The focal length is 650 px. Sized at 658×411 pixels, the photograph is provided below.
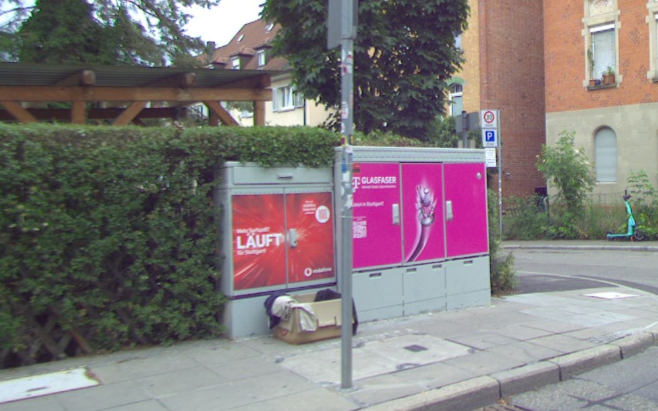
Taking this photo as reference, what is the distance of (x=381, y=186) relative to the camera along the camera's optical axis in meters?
6.74

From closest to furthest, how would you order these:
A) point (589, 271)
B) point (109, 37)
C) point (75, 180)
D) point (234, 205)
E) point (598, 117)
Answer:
point (75, 180) → point (234, 205) → point (589, 271) → point (598, 117) → point (109, 37)

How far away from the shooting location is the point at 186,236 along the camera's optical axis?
21.3 feet

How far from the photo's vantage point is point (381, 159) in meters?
6.74

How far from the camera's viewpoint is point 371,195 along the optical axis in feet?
21.9

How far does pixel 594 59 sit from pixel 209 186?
19.3 metres

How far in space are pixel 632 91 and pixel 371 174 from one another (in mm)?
17168

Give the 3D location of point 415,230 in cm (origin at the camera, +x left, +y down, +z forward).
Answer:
(-93, 26, 696)

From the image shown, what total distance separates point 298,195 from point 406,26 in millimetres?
3762

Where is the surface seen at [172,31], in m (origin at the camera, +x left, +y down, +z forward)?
(6.45, -7.08, 28.57)

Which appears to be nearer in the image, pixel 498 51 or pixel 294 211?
pixel 294 211

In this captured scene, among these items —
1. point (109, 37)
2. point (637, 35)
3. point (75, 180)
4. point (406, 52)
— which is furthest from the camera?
point (109, 37)

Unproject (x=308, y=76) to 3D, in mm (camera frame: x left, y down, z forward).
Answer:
(268, -1729, 9214)

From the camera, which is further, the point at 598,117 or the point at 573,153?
the point at 598,117

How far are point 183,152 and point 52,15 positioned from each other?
71.0 feet

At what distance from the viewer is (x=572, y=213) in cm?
1895

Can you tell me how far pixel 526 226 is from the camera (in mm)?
20209

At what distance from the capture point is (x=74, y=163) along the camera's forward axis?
5502 mm

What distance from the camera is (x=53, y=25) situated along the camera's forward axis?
24653 mm

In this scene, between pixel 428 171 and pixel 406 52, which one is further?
pixel 406 52

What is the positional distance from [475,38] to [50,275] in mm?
23627

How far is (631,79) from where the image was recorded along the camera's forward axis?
20474mm

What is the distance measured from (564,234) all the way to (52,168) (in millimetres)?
16084
